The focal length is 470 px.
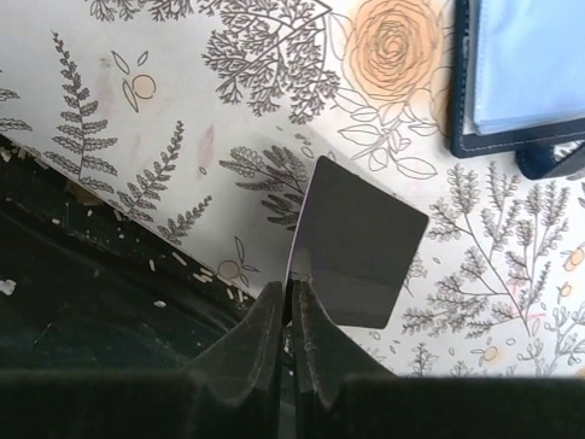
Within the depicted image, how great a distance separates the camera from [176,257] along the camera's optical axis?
182 mm

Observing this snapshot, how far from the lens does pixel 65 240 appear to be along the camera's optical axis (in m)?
0.164

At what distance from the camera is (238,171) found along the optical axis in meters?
0.171

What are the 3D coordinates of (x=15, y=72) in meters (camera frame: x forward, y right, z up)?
(0.138, -0.081, 0.043)

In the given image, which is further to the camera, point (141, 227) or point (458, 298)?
point (458, 298)

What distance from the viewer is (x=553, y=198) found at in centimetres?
23.0

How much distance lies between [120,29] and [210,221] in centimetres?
6.9

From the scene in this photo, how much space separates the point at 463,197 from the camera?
0.210 meters

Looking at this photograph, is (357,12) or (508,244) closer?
(357,12)

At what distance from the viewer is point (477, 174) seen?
0.208 metres

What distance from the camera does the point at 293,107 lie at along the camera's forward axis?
0.170 metres

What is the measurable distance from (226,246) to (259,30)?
0.077m

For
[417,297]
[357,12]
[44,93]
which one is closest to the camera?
[44,93]

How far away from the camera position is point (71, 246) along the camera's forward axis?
0.165 m

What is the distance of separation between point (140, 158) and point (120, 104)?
1.8 centimetres

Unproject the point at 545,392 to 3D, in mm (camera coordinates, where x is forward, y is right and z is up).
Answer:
(33, 18, -12)

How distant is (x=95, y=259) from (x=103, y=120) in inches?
2.01

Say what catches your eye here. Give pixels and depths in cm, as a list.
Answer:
- floral mat (208, 48): 15.3 cm
- wallet (557, 35): 18.6 cm
- black strip (362, 246): 17.3 cm
